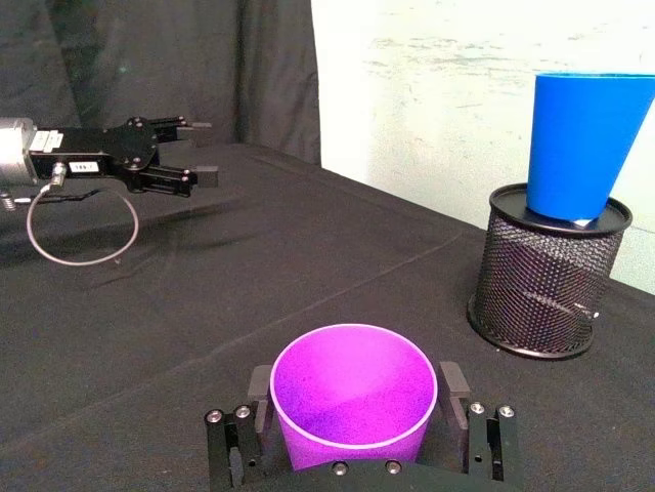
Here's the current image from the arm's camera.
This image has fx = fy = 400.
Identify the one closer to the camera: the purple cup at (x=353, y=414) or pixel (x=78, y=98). the purple cup at (x=353, y=414)
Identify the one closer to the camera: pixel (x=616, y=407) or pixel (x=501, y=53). pixel (x=616, y=407)
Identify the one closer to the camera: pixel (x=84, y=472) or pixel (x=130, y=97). pixel (x=84, y=472)
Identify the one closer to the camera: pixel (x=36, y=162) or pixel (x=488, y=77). pixel (x=36, y=162)
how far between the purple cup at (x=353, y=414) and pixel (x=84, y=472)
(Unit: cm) 14.8 centimetres
